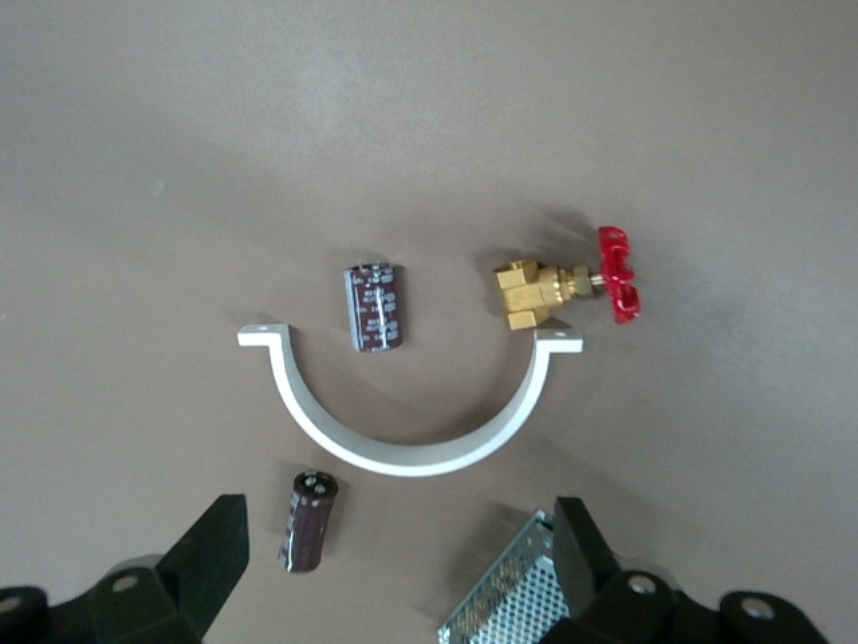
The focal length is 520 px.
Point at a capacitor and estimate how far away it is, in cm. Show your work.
Pixel: (376, 305)
Opposite edges: (349, 310), (397, 304)
Span in the image = sqrt((397 - 349)^2 + (310 - 304)^2) = 48 px
Real span ≈ 2.7 cm
Distance from the camera = focal length * real span / span in the image = 520 * 2.7 / 48 = 29.2 cm
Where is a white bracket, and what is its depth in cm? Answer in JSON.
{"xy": [409, 448], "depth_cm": 33.9}
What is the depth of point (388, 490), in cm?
35.2
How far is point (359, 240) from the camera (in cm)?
30.5
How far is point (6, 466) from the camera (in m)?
0.367
